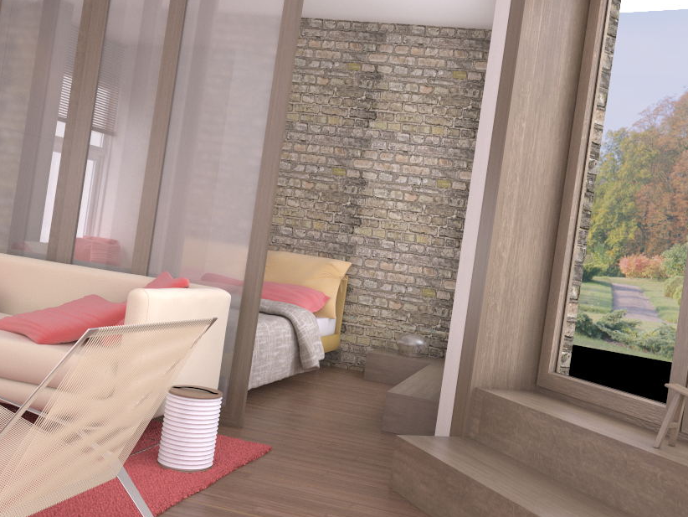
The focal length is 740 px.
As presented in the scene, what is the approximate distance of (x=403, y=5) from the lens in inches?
252

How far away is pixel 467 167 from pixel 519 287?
3207 mm

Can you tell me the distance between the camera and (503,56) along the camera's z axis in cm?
364

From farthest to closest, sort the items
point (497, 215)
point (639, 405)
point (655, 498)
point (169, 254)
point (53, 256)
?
point (53, 256)
point (169, 254)
point (497, 215)
point (639, 405)
point (655, 498)

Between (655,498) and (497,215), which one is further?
(497,215)

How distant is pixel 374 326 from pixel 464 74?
2.43 m

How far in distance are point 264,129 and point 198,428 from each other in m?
1.75

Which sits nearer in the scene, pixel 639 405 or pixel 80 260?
pixel 639 405

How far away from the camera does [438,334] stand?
6676 mm

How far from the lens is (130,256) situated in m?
4.40

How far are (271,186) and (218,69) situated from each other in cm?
75

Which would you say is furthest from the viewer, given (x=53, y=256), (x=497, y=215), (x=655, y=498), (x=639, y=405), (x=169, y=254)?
(x=53, y=256)

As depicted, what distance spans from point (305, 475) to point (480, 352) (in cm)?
100

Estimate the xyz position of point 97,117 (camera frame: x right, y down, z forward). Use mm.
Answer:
(-1471, -840, 4496)

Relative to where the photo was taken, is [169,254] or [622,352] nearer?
[622,352]

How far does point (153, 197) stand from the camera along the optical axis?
4307 mm

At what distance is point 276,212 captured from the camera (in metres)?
7.14

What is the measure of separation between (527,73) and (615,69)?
0.41 m

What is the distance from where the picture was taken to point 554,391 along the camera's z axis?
357 centimetres

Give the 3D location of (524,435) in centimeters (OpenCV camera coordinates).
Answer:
(78, 76, 318)

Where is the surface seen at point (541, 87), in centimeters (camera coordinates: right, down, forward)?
(97, -84, 361)

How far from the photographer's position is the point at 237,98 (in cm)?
421

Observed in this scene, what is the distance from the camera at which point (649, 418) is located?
3.02m
